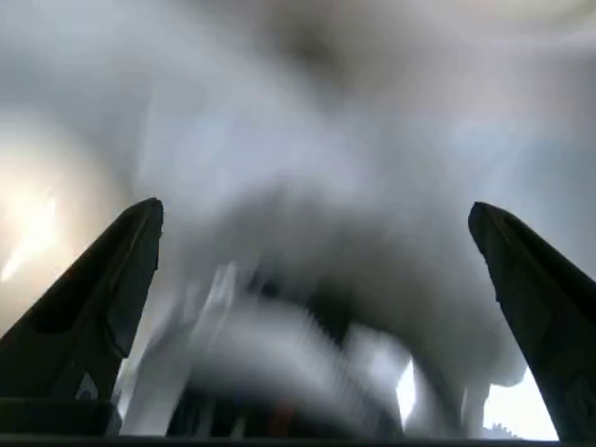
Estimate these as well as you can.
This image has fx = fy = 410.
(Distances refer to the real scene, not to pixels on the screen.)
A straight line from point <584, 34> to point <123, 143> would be 75 centimeters long.
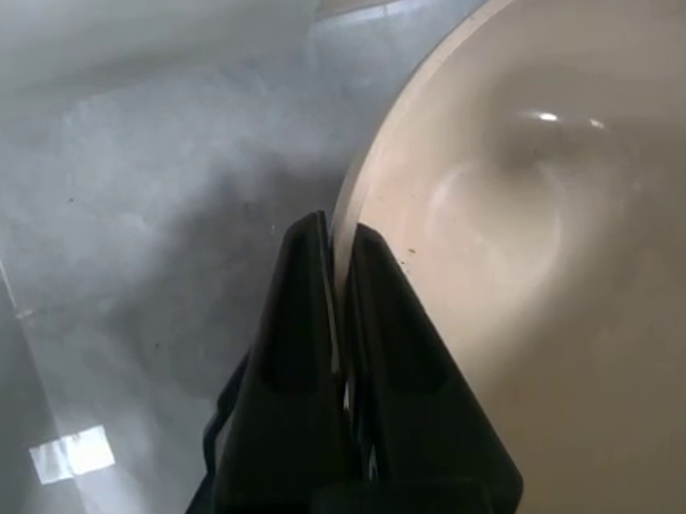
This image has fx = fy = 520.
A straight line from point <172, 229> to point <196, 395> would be 23 centimeters long.
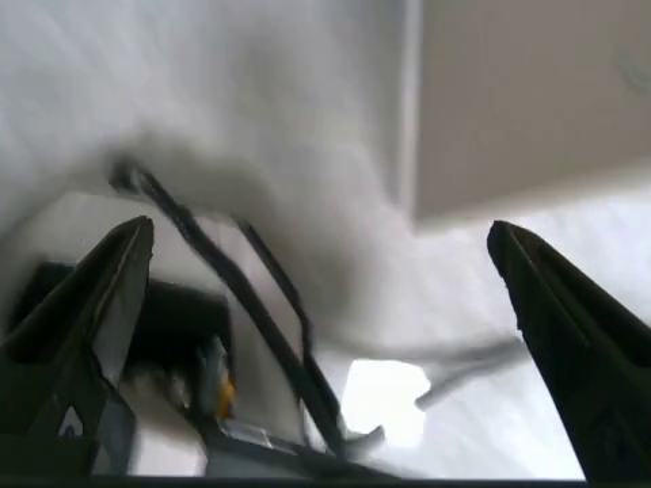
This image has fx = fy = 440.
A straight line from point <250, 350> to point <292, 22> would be 59 centimeters long.
